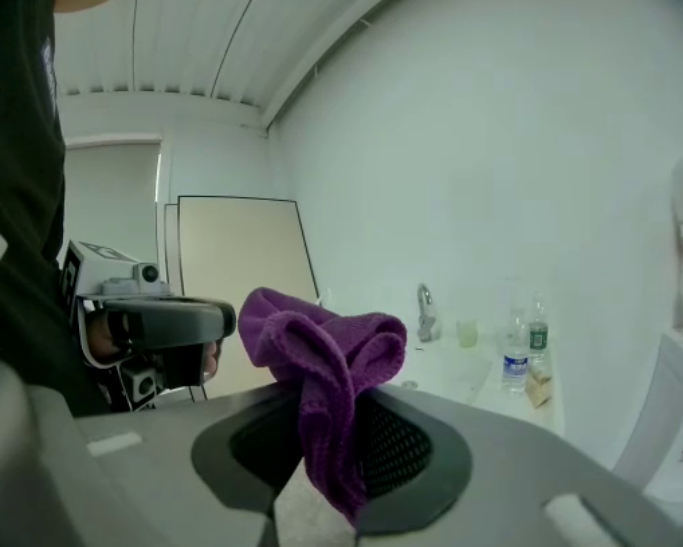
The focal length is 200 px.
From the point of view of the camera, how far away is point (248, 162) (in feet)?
5.693

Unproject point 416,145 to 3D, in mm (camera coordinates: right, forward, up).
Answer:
(358, 856, 618)

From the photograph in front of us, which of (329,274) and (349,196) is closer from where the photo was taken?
(349,196)

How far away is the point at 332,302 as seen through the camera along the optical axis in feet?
3.084

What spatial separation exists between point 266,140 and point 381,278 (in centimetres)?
194.5

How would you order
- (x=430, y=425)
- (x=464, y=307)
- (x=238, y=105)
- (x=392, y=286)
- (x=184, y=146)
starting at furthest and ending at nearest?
1. (x=238, y=105)
2. (x=184, y=146)
3. (x=392, y=286)
4. (x=464, y=307)
5. (x=430, y=425)

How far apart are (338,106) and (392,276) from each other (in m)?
1.246

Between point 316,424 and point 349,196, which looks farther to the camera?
point 349,196

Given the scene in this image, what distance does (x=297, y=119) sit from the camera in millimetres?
1598

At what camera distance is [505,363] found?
403 millimetres

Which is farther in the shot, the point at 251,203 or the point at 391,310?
the point at 251,203

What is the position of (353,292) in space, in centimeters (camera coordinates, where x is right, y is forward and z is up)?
(7.7, 129.2, -12.5)

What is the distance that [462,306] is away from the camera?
0.778 meters

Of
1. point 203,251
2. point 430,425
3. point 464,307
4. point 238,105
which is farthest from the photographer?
point 238,105

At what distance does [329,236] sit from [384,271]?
52.3 cm

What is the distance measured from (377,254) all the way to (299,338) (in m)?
1.056

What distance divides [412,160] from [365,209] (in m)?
0.378

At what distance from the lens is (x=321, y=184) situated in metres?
1.428

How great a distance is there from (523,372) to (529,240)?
18.48 inches

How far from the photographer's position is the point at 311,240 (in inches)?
62.53

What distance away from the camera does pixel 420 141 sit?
0.836 metres

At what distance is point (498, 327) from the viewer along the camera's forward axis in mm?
663

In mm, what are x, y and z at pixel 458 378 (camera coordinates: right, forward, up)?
(399, 584, -357)
